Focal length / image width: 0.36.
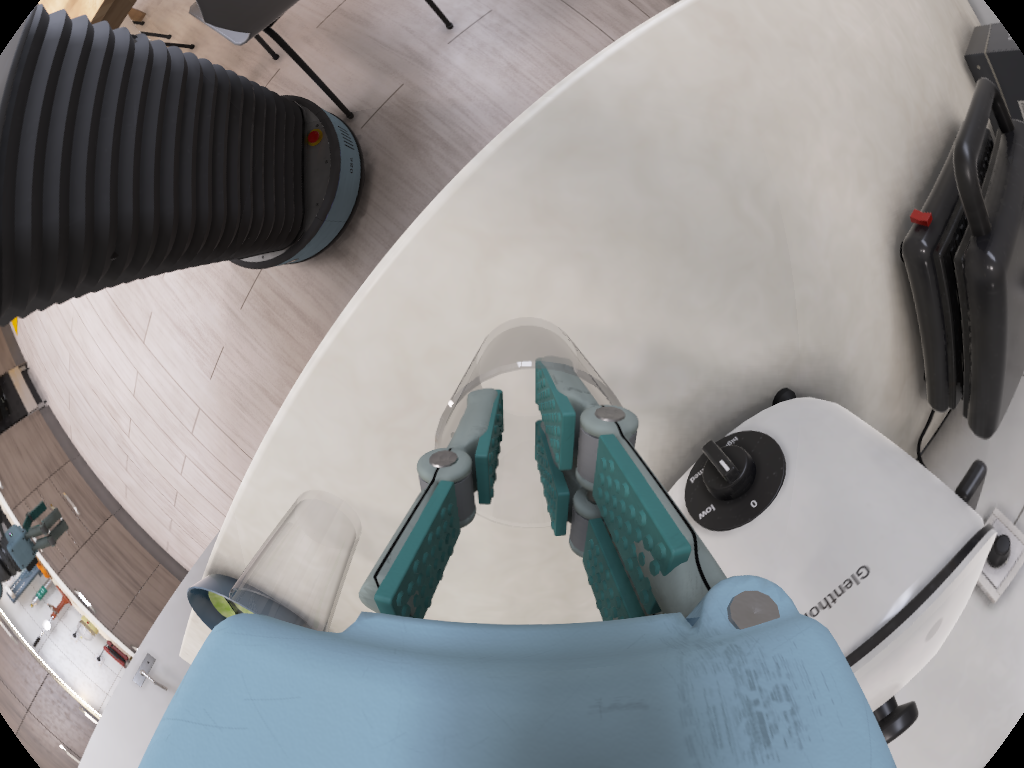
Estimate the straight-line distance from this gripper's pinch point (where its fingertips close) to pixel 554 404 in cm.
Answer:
3.0

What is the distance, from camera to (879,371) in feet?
0.737

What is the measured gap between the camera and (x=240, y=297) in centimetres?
106.2

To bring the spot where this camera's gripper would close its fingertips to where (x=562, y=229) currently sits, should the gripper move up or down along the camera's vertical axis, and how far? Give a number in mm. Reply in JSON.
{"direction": "up", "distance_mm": 103}

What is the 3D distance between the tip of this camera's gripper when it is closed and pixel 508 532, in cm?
17.5

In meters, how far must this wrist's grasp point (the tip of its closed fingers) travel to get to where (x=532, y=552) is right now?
0.197

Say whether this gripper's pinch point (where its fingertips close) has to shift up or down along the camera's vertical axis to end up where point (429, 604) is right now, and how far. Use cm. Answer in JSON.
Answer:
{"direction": "down", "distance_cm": 3.1}

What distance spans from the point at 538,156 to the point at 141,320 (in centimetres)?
195.9

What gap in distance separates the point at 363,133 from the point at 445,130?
0.262 metres

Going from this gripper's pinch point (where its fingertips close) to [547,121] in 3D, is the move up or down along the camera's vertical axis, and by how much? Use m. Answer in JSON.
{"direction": "up", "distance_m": 0.162}

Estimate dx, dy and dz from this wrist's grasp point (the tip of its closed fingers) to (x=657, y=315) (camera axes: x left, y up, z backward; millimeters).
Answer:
(-85, 58, -80)

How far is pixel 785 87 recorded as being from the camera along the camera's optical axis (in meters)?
0.143

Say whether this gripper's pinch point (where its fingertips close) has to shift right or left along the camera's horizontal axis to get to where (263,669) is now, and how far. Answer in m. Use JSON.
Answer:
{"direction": "left", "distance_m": 0.031}

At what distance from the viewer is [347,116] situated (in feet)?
2.758

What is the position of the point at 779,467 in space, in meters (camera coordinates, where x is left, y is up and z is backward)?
(-0.155, -0.048, -0.169)

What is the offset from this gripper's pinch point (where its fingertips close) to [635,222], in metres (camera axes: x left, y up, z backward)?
(-0.067, 0.109, -0.059)

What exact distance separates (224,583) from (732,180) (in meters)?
0.628

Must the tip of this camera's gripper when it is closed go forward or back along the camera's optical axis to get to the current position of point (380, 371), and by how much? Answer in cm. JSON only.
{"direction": "forward", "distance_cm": 9.2}

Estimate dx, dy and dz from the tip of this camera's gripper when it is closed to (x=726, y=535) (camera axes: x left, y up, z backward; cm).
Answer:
(-11.9, -7.0, -4.3)

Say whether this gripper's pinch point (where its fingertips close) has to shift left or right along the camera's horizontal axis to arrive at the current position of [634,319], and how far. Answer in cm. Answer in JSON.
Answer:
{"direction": "right", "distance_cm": 7.0}
